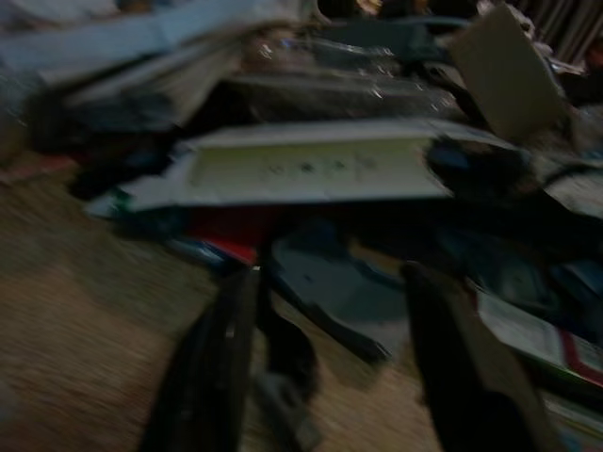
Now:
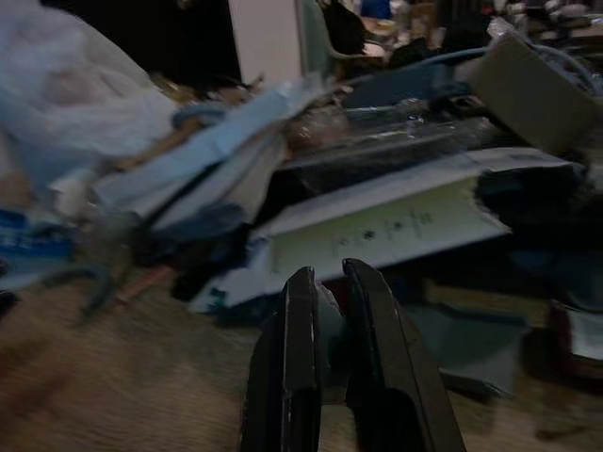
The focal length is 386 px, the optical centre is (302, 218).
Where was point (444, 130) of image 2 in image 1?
[410, 88]
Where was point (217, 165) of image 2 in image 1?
[156, 55]
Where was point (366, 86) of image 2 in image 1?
[342, 27]
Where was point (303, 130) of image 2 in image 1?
[265, 49]
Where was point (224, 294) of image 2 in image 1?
[130, 197]
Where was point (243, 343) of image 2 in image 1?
[139, 257]
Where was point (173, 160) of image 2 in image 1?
[105, 35]
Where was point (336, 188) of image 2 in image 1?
[284, 121]
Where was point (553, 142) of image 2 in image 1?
[509, 129]
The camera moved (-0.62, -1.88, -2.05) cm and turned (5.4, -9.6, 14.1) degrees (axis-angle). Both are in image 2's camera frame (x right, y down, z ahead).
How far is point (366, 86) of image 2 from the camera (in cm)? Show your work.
In image 1: (342, 27)
Lens distortion: small
With the camera's turn undone = (342, 27) rotated by (-5.4, 9.6, -14.1) degrees = (362, 55)
Shift in y = 55 - 86 = -31 px
Pixels from centre = 55 - 218 = -163 px
Depth = (focal length * move down - pixels from centre * move ahead) / shift = (386 * (-1.88) - (-163) * (-2.05)) / (-31) = (-725.68 - 334.15) / (-31) = -1059.83 / (-31) = 34.2 cm
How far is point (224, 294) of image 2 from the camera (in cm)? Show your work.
In image 1: (130, 197)
Lens distortion: small
With the camera's turn undone = (130, 197) rotated by (-5.4, 9.6, -14.1) degrees = (206, 266)
Shift in y = 266 - 294 = -28 px
Pixels from centre = 266 - 218 = 48 px
Depth = (focal length * move down - pixels from centre * move ahead) / shift = (386 * (-1.88) - 48 * (-2.05)) / (-28) = (-725.68 - (-98.4)) / (-28) = -627.28 / (-28) = 22.4 cm
